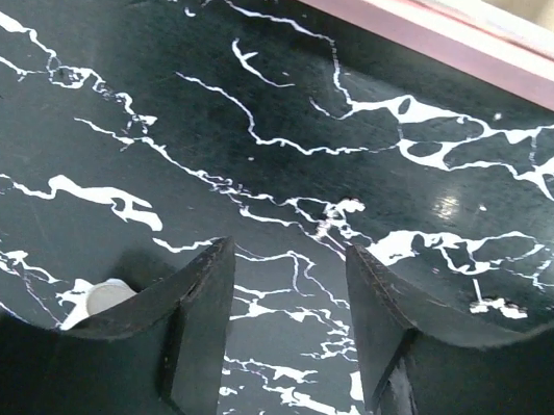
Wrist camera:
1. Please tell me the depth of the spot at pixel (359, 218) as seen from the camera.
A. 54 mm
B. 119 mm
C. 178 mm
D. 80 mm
C
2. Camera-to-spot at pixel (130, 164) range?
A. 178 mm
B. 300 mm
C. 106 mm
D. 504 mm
A
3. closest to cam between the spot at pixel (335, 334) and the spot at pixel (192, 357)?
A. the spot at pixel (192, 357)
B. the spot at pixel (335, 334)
A
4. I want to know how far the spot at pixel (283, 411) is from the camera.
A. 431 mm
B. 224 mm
B
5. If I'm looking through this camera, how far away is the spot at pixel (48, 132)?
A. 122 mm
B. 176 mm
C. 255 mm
B
